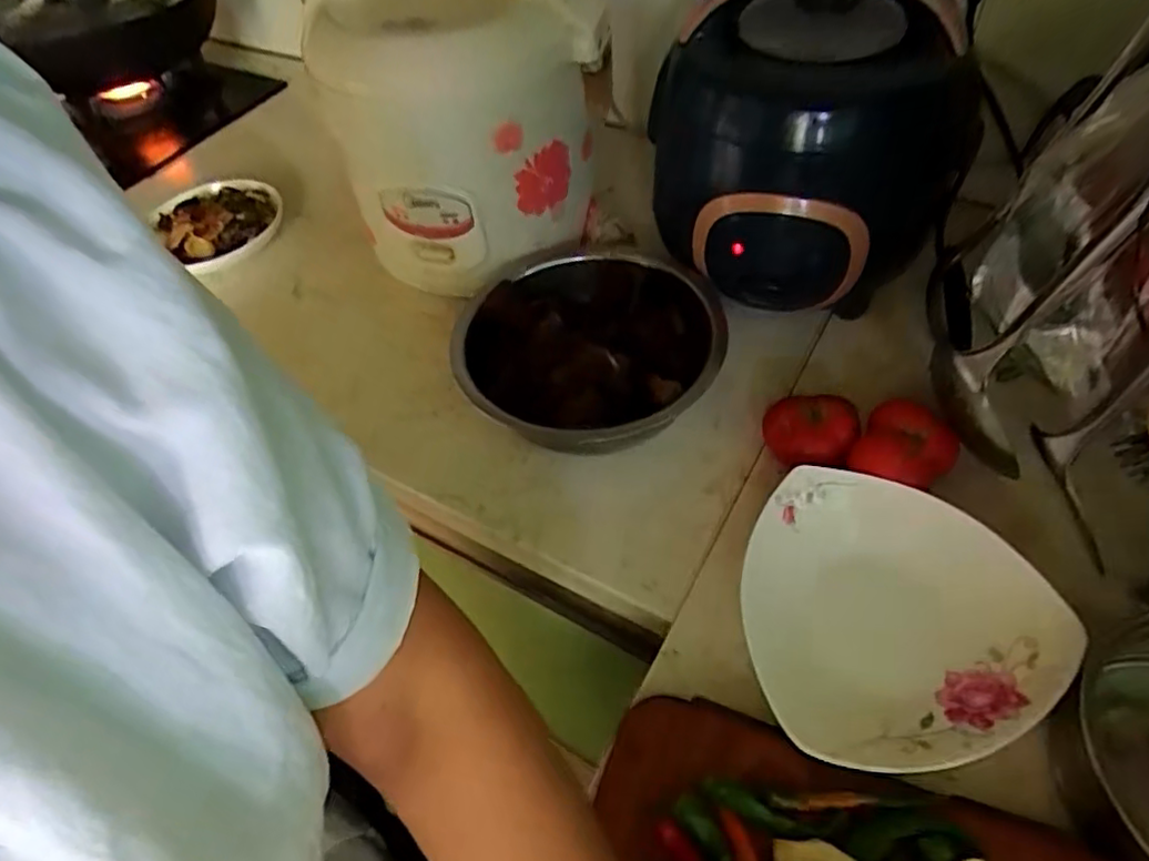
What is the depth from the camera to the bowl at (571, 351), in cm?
60.0
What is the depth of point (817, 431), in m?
0.515
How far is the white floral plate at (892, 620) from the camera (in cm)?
45.4
